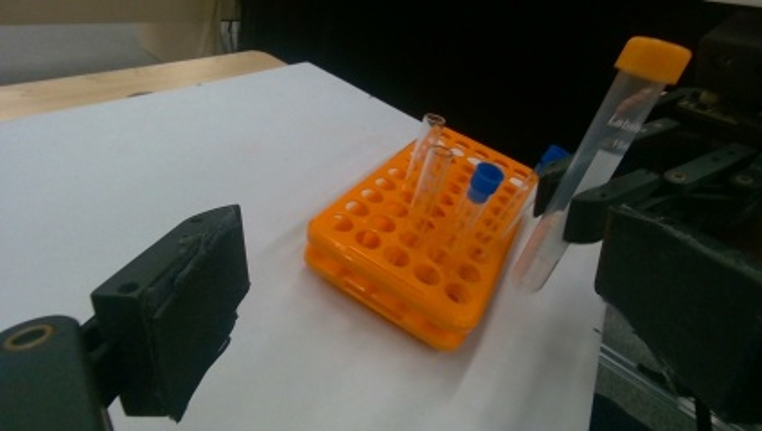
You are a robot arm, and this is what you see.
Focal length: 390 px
Q: Which of the orange cap at [655, 58] and the orange rack at [430, 293] is at the greater distance from the camera?
A: the orange rack
Q: Tell me how long the orange cap at [655, 58] is, end to end.
A: 2.1 cm
